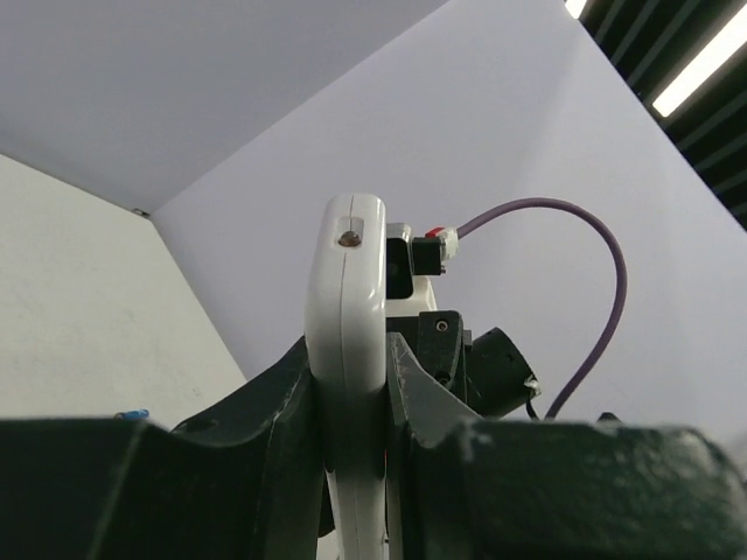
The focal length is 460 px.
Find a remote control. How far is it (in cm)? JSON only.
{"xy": [348, 315], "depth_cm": 8.8}
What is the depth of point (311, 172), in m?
0.905
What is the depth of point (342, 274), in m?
0.094
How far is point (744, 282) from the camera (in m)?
0.774
